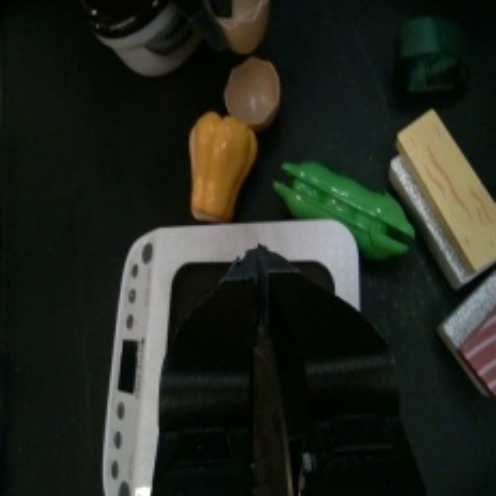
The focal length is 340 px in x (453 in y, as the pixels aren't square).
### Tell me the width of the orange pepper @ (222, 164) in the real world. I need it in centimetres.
4.5

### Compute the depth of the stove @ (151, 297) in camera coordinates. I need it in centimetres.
26.2

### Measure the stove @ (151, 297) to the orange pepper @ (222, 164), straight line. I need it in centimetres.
9.5

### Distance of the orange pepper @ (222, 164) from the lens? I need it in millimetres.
249

